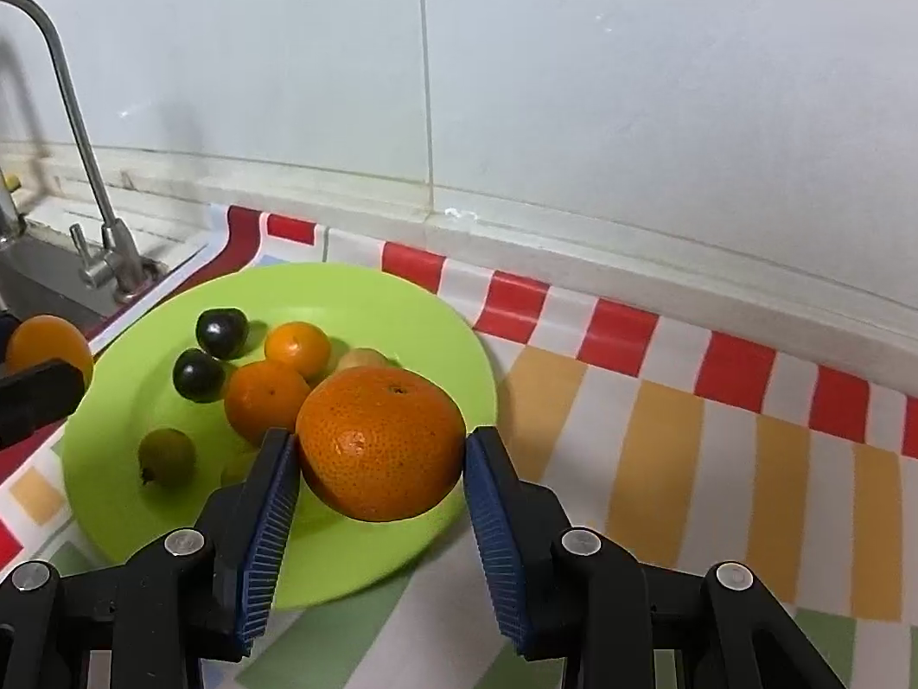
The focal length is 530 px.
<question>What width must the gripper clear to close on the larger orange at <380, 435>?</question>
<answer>approximately 0.037 metres</answer>
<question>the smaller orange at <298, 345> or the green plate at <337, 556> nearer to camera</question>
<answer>the green plate</answer>
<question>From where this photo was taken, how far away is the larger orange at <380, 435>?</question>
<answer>approximately 0.111 metres</answer>
